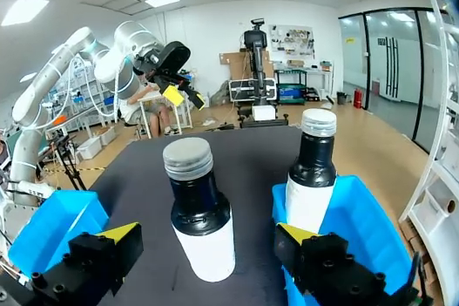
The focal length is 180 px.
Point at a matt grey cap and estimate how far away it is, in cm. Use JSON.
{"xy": [188, 156], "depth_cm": 13.5}
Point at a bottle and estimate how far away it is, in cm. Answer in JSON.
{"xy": [202, 213], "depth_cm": 15.8}
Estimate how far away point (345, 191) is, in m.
0.273
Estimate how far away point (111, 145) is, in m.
2.789
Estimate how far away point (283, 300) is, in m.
0.181
